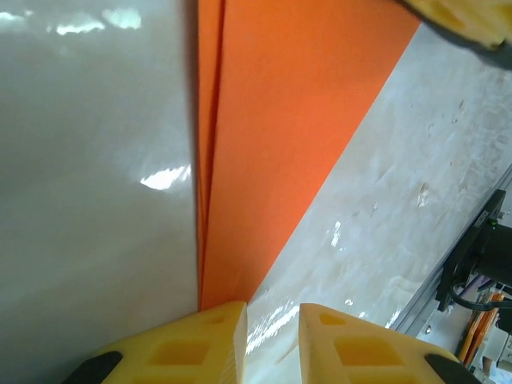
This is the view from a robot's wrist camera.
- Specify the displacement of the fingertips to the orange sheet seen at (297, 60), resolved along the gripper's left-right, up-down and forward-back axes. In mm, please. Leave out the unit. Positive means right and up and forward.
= (+6, +65, +16)
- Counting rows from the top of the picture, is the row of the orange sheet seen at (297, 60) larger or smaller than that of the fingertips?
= smaller
